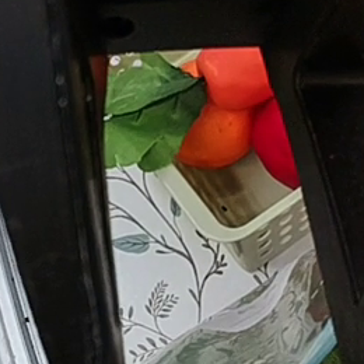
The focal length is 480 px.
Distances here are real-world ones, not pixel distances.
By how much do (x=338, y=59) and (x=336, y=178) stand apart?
0.02m

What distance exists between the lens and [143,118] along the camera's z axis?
0.832 ft

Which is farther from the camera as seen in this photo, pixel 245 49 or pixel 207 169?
pixel 207 169

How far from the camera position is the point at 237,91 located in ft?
0.83

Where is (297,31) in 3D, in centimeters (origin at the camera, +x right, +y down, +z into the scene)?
(2.2, -2.8, 8.5)

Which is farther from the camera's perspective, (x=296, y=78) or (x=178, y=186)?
(x=178, y=186)

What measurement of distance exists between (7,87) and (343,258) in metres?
0.05

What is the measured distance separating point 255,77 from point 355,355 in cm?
20.4

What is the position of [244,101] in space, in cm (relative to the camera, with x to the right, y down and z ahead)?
(3.4, -4.4, 25.9)

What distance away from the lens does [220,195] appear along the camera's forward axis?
33.0 cm

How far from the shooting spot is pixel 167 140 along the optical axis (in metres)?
0.25

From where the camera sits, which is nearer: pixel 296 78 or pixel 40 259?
pixel 40 259

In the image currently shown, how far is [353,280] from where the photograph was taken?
67 millimetres

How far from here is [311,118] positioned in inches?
3.41

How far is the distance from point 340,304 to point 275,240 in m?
0.20

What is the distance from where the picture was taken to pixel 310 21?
7.8 centimetres

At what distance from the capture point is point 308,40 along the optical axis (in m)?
0.08
